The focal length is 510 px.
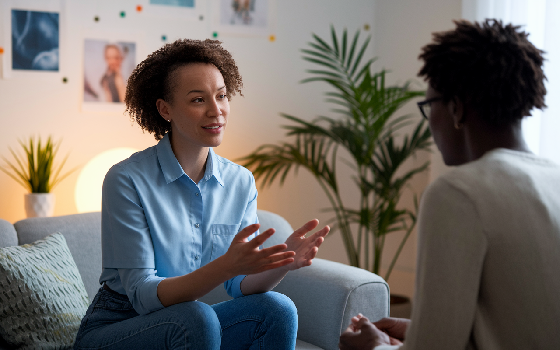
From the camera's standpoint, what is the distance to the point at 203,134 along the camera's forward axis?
1410 millimetres

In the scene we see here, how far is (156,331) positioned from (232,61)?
2.72ft

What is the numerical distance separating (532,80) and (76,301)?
1.39 metres

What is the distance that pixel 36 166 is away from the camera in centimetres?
250

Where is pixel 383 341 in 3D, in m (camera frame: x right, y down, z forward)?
(0.19, 0.31, 0.96)

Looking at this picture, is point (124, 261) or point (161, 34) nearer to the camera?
point (124, 261)

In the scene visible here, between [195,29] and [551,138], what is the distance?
1.88m

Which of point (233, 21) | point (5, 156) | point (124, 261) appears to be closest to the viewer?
point (124, 261)

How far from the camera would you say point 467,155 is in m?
0.88

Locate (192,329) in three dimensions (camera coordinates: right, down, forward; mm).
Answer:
(-197, 348, 1156)

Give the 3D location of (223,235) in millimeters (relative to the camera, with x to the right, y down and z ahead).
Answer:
(-160, 171, 1449)

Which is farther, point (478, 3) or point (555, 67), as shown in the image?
point (478, 3)

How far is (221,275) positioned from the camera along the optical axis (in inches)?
44.8

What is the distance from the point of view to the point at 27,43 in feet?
8.27

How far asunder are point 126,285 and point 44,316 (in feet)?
1.33

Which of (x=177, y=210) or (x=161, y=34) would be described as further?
(x=161, y=34)

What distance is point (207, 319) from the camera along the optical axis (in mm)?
1177

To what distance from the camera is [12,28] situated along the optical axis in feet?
8.14

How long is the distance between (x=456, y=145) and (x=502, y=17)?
1.83 metres

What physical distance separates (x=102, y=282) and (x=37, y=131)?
150cm

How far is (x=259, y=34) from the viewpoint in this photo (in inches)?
120

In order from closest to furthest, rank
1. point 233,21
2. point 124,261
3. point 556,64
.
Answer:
1. point 124,261
2. point 556,64
3. point 233,21

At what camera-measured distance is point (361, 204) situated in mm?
3154
